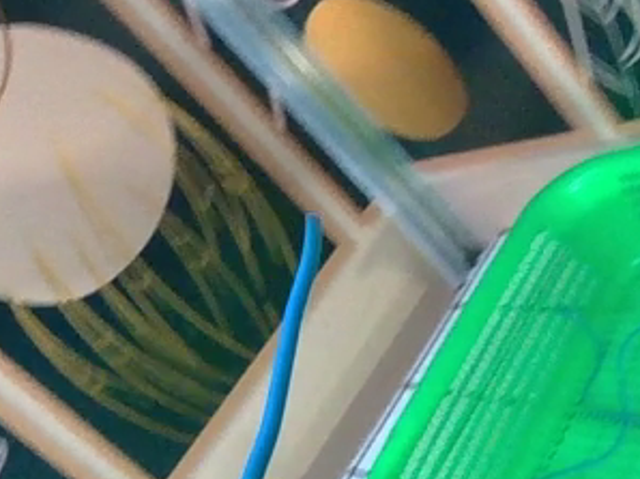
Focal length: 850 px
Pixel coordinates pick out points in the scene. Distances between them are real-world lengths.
<question>How far would I have to move to get from pixel [443, 419] to pixel [170, 218] in a straight line? Reply in plain English.</question>
<answer>The distance separating pixel [443, 419] and pixel [170, 218] is roughly 12.7 inches.</answer>
<question>How far would I have to move to get from pixel [570, 50] to pixel [269, 151] in a straight line? Reply in plain English.</question>
<answer>The distance separating pixel [570, 50] and pixel [269, 151] is roughly 12.5 inches.</answer>
<question>How far would I have to move to get from pixel [602, 46] to pixel [291, 175] in a straight line? Reply in plain English.</question>
<answer>The distance separating pixel [602, 46] and pixel [291, 175] is roughly 13.4 inches.</answer>
<question>What's the range from the camera to pixel [570, 50]? Reply in plain English.</question>
<answer>From the lens, pixel [570, 50] is about 26.5 inches away.</answer>
<question>Give the depth of pixel [291, 175] relative to the camera. Reply in plain English.</question>
<answer>Pixel [291, 175] lies at roughly 34.7 inches from the camera.</answer>
<question>How far back from the lens is pixel [170, 218]? Reply in plain English.</question>
<answer>In camera coordinates, pixel [170, 218] has a depth of 31.8 inches.</answer>
<question>I want to know how far pixel [269, 151] is from the camera. Reply in plain English.</question>
<answer>Pixel [269, 151] is at a depth of 34.2 inches.</answer>
<question>Which one's nearer, pixel [411, 50] or pixel [443, 419]? Reply in plain English.</question>
<answer>Pixel [411, 50] and pixel [443, 419] differ in depth, and the closer of them is pixel [443, 419].</answer>
